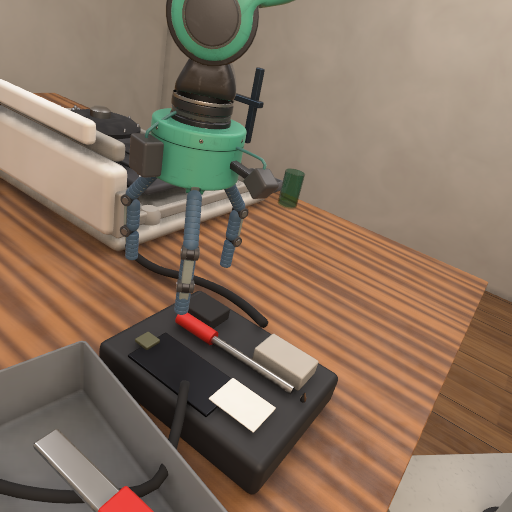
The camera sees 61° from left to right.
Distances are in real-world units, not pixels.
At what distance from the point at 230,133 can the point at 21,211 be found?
28.60 inches

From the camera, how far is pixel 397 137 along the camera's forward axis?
9.017ft

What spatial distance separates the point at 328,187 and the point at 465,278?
6.820 ft

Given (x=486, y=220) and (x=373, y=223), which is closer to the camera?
(x=486, y=220)

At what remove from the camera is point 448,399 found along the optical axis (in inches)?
70.00

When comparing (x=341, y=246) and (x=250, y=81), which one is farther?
(x=250, y=81)

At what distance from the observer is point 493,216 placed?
2570mm

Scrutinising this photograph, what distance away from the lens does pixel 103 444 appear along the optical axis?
1.681 feet

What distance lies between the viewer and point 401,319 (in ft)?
2.921

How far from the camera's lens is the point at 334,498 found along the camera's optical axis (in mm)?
518

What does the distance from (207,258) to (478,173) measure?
7.210 feet

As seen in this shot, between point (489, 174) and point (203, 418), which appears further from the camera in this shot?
point (489, 174)

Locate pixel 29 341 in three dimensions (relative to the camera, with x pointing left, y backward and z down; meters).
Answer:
(0.334, -0.635, 0.126)

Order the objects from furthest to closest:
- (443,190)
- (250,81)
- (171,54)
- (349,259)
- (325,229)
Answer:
1. (171,54)
2. (250,81)
3. (443,190)
4. (325,229)
5. (349,259)

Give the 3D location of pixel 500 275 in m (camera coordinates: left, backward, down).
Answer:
(-1.501, -2.645, 0.120)

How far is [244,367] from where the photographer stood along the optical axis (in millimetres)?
600

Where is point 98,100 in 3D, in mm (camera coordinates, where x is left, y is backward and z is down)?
(1202, -3289, -1187)

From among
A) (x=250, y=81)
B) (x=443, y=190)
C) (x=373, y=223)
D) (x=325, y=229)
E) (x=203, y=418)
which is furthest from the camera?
(x=250, y=81)

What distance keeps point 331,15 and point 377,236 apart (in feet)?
6.947

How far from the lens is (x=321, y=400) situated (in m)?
0.585

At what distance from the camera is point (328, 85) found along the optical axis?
290.2cm

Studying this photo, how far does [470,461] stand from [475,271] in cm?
185.9

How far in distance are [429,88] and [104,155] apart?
230.9cm
